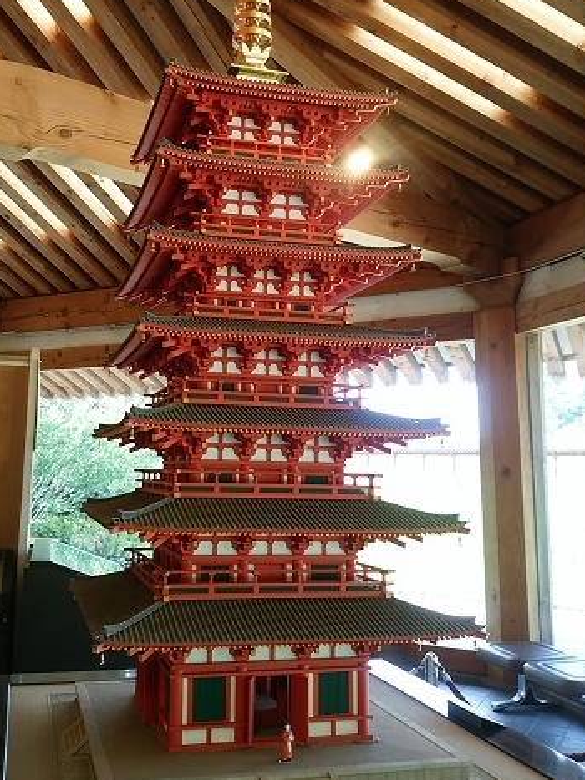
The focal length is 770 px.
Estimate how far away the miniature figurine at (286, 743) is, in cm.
199.2
